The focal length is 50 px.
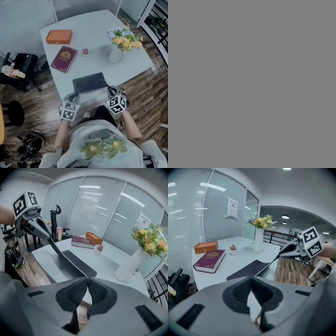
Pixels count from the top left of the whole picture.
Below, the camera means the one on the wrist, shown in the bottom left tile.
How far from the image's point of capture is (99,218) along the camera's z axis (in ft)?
3.153

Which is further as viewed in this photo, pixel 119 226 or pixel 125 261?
pixel 119 226

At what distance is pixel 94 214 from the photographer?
971 millimetres

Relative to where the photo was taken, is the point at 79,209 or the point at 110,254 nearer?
the point at 110,254

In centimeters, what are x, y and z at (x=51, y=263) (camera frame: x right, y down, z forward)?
(-16.7, 5.7, 23.1)

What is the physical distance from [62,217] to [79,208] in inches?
26.23

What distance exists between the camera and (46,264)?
0.216 meters

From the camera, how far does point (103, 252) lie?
508mm

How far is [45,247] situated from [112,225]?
121.2 cm

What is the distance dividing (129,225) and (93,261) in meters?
1.158

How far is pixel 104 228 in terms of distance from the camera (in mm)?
1002

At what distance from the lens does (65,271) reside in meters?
0.221

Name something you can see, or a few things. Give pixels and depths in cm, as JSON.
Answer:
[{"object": "mat", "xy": [74, 261], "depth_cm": 28.9}]

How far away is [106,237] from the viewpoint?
107.4 centimetres

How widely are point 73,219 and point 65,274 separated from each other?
4.844 ft

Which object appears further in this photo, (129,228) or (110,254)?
(129,228)

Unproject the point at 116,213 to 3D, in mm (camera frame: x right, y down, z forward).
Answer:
(665, -821, 764)

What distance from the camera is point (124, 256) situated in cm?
64.2
